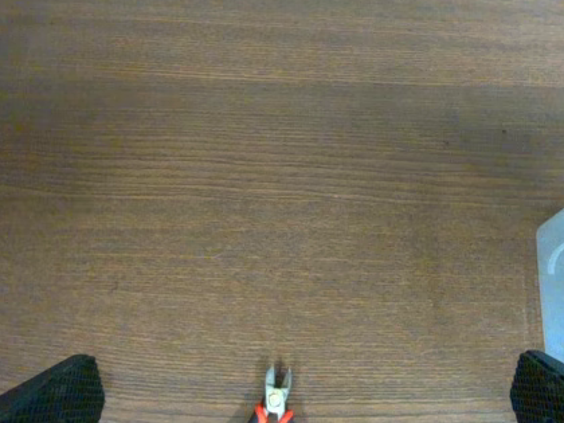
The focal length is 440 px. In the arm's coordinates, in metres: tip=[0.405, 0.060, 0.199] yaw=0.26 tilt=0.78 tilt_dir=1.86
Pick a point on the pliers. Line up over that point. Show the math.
Pliers: pixel (271, 404)
Spot straight below the gripper: (315, 370)
Gap right in the image: about -0.027 m
Gap up in the image: about -0.021 m
Image right, in the arm's axes = (cos(yaw), sin(yaw)) = (cos(0.26), sin(0.26)) = (0.966, 0.257)
Image up, in the arm's axes = (-sin(yaw), cos(yaw)) = (-0.257, 0.966)
Move = gap right * image right + gap up * image up = -0.027 * (0.966, 0.257) + (-0.021) * (-0.257, 0.966) = (-0.021, -0.027) m
Target = tip + move = (0.405, 0.060) + (-0.021, -0.027) = (0.384, 0.033) m
Distance to move = sqrt((-0.021)^2 + (-0.027)^2) = 0.034 m
Lined up already (within 0.02 m)? 0.034 >= 0.02, so no
